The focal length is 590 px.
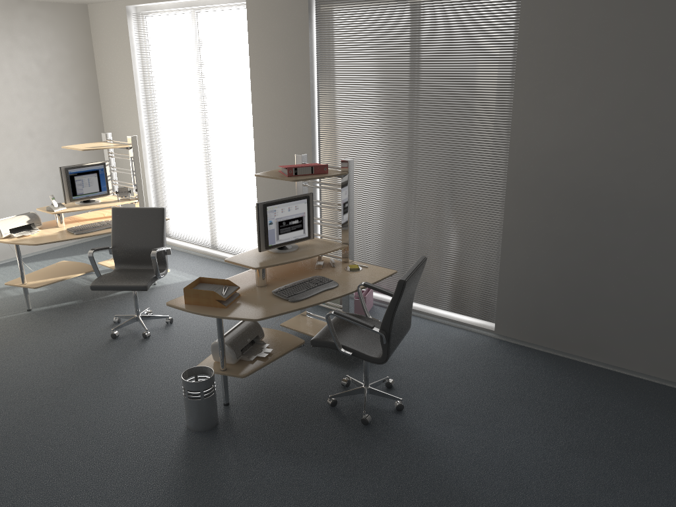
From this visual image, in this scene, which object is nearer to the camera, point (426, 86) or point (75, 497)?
point (75, 497)

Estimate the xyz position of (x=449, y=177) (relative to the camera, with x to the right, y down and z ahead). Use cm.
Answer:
(96, -66, 503)

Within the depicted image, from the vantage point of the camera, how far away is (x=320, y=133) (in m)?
5.74

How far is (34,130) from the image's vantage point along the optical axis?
713 centimetres

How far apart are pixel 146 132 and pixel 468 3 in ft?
14.8

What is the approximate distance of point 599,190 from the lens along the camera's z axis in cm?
426

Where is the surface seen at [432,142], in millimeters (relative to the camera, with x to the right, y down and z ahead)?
(810, -958, 5041)

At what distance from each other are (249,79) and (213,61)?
70 centimetres

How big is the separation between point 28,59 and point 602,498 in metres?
7.29

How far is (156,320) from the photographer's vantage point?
5.47m

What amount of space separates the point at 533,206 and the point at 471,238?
0.65m

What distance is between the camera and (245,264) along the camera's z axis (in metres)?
4.26

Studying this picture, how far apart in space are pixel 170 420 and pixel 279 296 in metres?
1.11

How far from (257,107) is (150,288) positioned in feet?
7.31

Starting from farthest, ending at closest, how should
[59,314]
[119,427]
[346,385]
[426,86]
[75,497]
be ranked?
[59,314]
[426,86]
[346,385]
[119,427]
[75,497]

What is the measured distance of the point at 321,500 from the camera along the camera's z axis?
321cm

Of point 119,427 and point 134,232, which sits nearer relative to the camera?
point 119,427

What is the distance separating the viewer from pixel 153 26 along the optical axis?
6994mm

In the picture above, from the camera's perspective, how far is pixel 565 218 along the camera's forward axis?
4453mm

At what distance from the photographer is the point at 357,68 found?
17.4 ft

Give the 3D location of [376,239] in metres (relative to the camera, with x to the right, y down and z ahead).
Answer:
(0.37, -0.13, 5.67)

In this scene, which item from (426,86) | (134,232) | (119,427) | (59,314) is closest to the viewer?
(119,427)

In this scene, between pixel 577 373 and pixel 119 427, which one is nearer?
pixel 119 427
